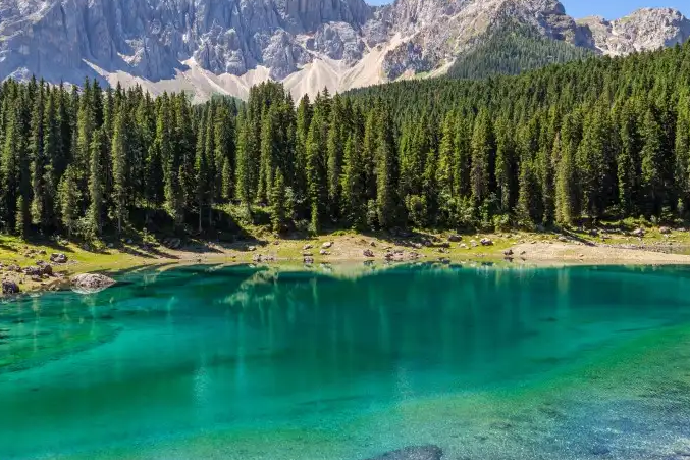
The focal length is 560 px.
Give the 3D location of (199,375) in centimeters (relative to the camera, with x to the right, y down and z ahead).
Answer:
(-1050, 1049, 3993)

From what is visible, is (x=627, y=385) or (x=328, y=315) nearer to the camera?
(x=627, y=385)

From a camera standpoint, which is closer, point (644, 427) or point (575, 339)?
point (644, 427)

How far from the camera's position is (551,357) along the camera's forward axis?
4394 cm

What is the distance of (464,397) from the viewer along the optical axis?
113 ft

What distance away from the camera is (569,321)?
56798 mm

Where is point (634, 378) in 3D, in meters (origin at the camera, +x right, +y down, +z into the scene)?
(19.34, 9.97, 38.32)

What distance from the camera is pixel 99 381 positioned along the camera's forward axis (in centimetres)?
3850

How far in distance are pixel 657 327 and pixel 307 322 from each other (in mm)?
33437

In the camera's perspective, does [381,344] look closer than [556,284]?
Yes

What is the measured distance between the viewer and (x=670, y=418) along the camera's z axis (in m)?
30.7

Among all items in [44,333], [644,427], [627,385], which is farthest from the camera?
[44,333]

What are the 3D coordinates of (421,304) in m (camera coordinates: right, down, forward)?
(9.03, 8.88, 66.84)

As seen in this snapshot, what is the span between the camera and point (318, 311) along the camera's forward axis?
207ft

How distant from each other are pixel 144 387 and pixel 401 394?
17.1 m

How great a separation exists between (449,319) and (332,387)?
2438cm

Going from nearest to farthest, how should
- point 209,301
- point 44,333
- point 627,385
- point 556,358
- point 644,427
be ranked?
point 644,427, point 627,385, point 556,358, point 44,333, point 209,301

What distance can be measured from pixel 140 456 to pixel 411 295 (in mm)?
50212

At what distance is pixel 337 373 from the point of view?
40.0 meters

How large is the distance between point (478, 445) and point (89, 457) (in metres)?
18.6

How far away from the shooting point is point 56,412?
3251 cm

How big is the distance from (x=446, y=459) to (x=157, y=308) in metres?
47.3

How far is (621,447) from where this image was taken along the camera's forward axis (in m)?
27.0
